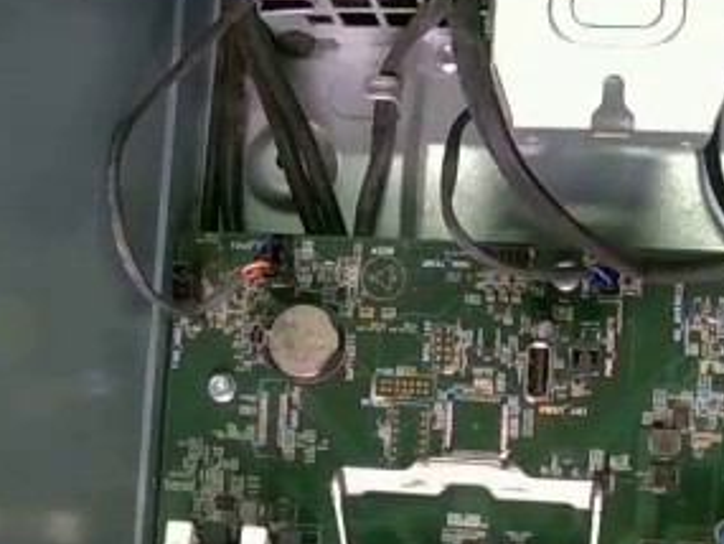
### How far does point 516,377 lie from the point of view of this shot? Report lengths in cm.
I'd estimate 27.1 cm.

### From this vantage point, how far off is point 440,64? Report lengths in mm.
About 298 mm from the camera.

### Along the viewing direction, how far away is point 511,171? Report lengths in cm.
21.5 cm, roughly.

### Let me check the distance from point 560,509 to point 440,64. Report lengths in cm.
Straight line: 13.2 cm.

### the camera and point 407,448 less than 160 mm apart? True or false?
False

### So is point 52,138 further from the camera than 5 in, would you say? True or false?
True

